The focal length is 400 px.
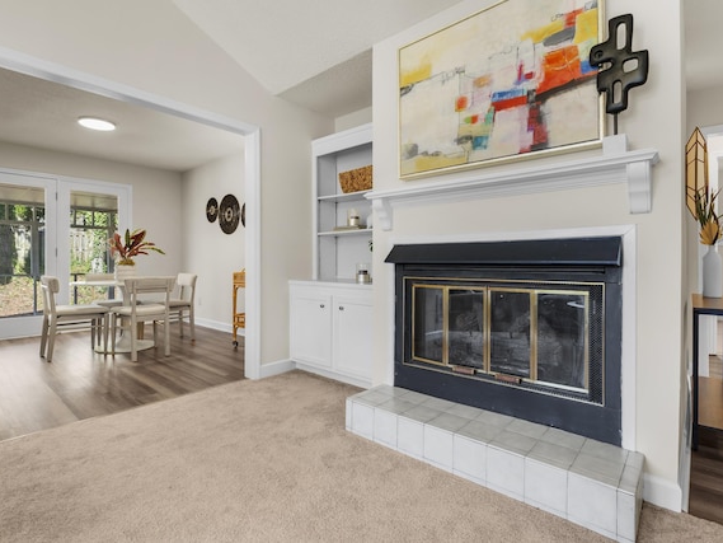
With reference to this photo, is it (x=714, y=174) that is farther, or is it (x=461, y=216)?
(x=714, y=174)

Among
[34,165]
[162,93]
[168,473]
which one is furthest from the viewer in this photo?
[34,165]

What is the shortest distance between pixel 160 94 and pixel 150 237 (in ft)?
13.7

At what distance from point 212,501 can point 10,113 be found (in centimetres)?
470

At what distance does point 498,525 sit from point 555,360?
822mm

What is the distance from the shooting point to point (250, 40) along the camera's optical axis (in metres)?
3.07

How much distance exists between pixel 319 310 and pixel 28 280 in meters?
4.61

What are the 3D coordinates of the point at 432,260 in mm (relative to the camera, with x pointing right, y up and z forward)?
(419, 68, 2357)

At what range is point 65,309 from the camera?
4107mm

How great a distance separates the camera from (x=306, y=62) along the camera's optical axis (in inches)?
123

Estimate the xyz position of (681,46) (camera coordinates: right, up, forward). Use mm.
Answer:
(1359, 956, 1704)

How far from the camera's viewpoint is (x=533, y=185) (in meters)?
2.05

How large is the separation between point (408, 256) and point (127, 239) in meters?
3.52

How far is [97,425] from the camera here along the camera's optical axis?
2.46 meters

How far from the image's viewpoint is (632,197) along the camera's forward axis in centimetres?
175

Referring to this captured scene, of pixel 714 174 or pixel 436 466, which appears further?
pixel 714 174

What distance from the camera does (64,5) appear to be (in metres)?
2.36

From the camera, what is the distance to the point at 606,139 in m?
1.75

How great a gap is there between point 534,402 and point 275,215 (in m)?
2.56

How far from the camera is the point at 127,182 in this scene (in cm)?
621

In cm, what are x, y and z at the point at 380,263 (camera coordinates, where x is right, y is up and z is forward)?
(13, 5, 274)

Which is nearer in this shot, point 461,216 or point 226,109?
point 461,216

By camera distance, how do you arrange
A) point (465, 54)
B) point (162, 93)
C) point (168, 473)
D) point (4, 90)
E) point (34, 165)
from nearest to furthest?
point (168, 473), point (465, 54), point (162, 93), point (4, 90), point (34, 165)
